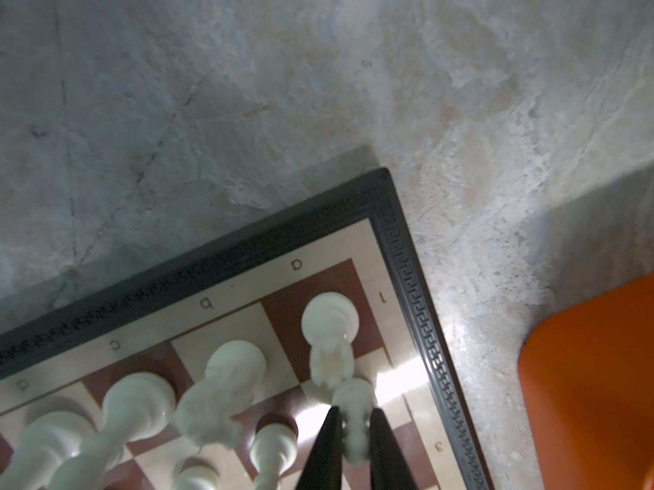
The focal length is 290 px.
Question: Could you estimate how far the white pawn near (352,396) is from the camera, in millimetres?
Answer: 93mm

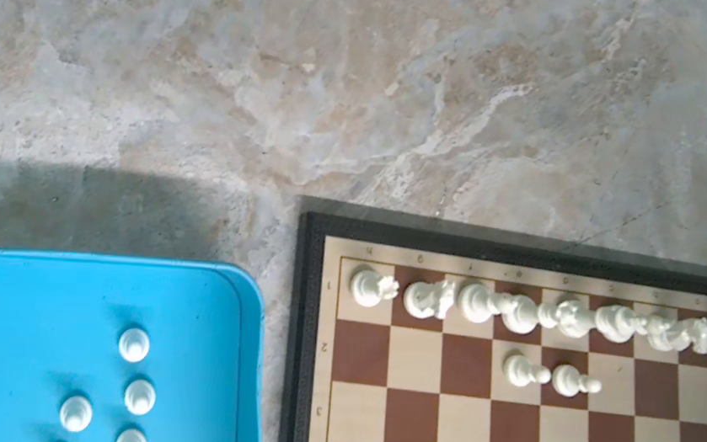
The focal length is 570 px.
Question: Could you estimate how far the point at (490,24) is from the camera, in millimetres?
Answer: 398mm

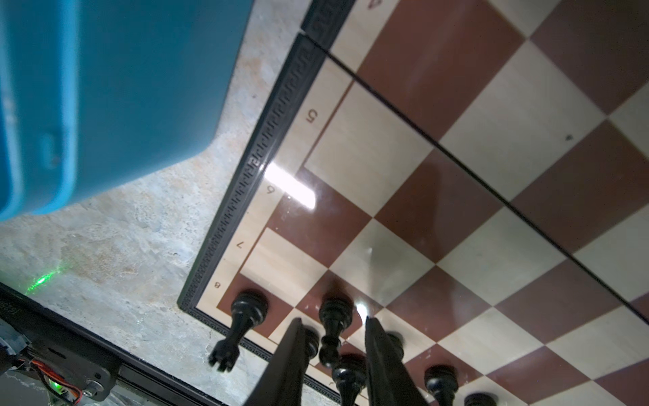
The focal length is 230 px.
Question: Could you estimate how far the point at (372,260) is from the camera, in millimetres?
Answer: 94mm

